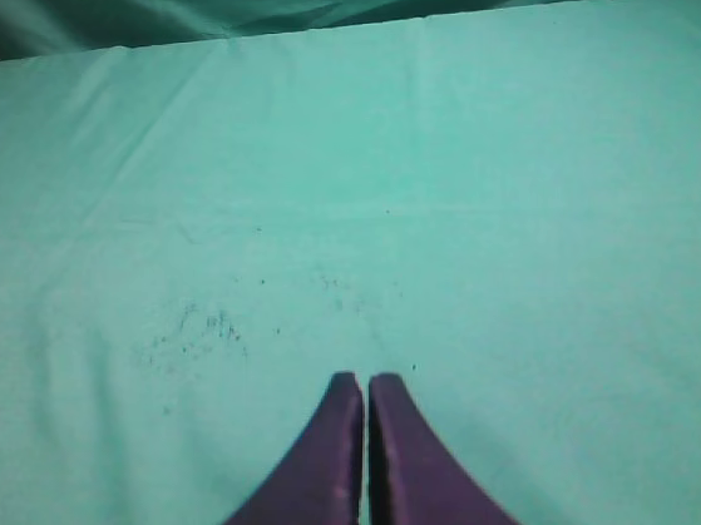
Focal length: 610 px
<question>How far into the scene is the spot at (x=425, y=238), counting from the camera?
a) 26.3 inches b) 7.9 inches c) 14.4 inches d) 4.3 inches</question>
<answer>c) 14.4 inches</answer>
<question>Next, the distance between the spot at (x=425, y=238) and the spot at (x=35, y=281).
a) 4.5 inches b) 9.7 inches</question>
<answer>b) 9.7 inches</answer>
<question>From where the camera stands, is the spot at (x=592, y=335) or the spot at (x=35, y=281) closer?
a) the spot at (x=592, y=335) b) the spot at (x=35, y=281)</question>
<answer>a) the spot at (x=592, y=335)</answer>
